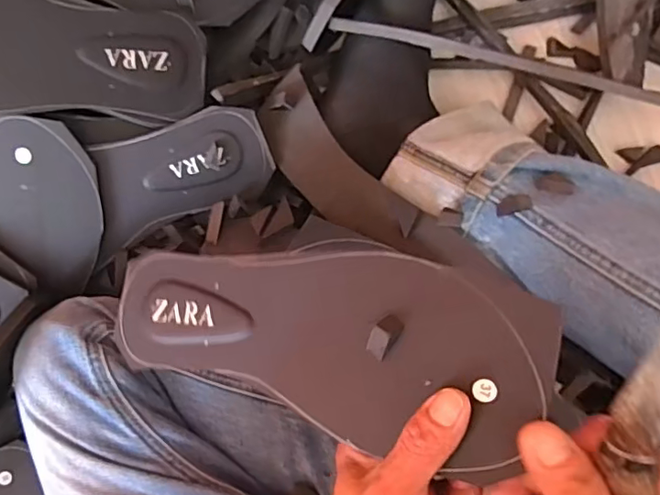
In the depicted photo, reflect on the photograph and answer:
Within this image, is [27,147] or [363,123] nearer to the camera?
[27,147]

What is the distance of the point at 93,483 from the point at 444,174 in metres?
0.33

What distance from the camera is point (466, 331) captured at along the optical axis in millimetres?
274

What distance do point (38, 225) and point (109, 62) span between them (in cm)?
13.5

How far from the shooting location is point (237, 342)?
1.040 ft

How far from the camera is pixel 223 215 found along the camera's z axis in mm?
440

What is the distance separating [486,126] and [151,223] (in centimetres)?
27.6

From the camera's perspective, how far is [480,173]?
426 millimetres

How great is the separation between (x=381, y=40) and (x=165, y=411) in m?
0.33

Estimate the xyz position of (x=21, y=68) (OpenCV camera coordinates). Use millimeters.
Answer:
(-221, -128, 372)

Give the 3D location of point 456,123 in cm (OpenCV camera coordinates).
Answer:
(9.4, -9.5, 45.9)

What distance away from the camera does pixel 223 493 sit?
34.8cm

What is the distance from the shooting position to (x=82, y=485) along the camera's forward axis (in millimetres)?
333

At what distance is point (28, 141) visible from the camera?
1.239 feet

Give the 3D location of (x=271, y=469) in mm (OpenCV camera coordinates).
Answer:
(-43, 163, 384)

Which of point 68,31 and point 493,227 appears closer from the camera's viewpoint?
point 68,31

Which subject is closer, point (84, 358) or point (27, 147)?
point (84, 358)

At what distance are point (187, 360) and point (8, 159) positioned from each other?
207 millimetres

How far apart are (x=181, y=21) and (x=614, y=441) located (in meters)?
0.38

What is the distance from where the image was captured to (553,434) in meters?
0.24

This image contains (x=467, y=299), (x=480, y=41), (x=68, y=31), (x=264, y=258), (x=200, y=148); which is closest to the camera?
(x=467, y=299)

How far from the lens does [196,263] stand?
0.34 m

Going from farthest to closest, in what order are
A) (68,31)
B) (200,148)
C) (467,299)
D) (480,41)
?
(480,41) > (200,148) > (68,31) > (467,299)
